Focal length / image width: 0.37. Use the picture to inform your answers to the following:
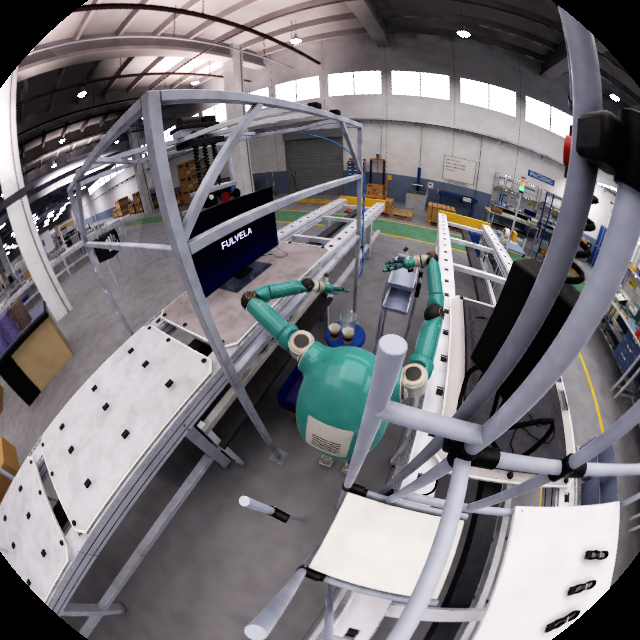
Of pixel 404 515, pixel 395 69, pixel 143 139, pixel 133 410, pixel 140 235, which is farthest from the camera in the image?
pixel 143 139

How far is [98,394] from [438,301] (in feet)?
6.678

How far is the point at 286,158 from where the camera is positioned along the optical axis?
27.992 ft

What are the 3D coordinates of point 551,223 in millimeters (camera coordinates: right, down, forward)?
(8113, -3382, 5006)

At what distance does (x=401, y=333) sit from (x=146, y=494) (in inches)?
122.07

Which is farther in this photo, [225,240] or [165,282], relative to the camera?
[165,282]

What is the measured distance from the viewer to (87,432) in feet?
2.636

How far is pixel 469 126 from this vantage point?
4975mm

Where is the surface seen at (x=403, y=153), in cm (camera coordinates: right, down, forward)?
(299.4, -597.1, 672.4)

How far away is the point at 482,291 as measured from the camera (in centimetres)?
199.1

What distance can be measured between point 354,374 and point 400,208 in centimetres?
805.4

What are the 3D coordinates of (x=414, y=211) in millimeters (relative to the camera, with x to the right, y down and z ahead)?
(3176, -3646, 7005)

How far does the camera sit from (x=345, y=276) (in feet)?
10.201

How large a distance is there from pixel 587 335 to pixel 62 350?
4896 millimetres

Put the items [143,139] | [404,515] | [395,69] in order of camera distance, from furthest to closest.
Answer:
[143,139]
[395,69]
[404,515]

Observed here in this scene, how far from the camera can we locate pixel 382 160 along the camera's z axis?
7.079 meters

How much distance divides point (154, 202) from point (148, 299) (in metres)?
14.903

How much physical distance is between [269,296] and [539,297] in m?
1.029

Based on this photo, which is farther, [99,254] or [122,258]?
[122,258]

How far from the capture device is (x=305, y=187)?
29.961 feet

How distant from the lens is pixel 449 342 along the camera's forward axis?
130.1 cm

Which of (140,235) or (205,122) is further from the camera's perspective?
(140,235)

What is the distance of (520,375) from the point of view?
0.217 metres
